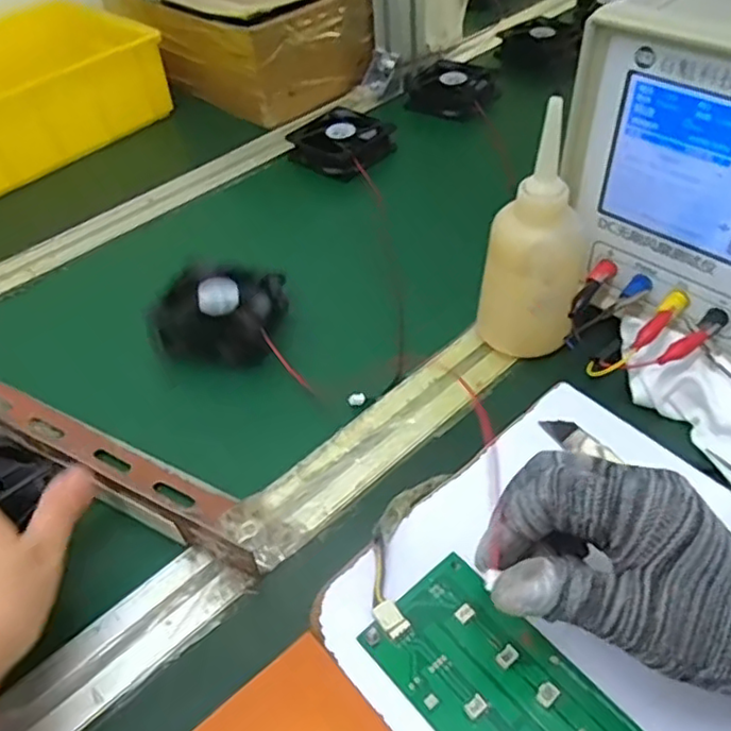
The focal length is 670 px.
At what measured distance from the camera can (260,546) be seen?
36.6cm

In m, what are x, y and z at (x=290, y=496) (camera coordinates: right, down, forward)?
(-0.043, 0.076, 0.389)

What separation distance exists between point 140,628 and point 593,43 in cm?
39.2

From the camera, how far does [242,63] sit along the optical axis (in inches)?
26.63

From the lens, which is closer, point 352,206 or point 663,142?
point 663,142

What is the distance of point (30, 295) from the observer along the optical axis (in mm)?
542

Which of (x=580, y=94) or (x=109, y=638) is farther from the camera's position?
(x=580, y=94)

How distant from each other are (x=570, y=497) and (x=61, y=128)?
24.37 inches

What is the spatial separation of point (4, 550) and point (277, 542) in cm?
13.3

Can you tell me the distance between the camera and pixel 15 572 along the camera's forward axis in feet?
0.992

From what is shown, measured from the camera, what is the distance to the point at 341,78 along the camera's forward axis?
0.732 meters

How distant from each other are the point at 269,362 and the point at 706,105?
0.976 ft

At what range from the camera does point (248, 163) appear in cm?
65.6

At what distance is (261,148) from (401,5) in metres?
0.211

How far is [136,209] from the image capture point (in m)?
0.614

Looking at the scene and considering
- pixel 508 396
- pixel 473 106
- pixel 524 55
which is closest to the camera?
pixel 508 396

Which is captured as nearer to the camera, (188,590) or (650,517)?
(650,517)

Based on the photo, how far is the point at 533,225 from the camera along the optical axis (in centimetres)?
39.7

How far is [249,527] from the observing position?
0.371m

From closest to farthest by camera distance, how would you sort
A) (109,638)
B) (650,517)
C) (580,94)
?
(650,517), (109,638), (580,94)

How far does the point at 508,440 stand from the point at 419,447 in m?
0.055

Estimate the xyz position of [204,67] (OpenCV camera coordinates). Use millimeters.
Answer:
(-173, -320, 721)

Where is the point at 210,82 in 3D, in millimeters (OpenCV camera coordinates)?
(-167, -306, 727)
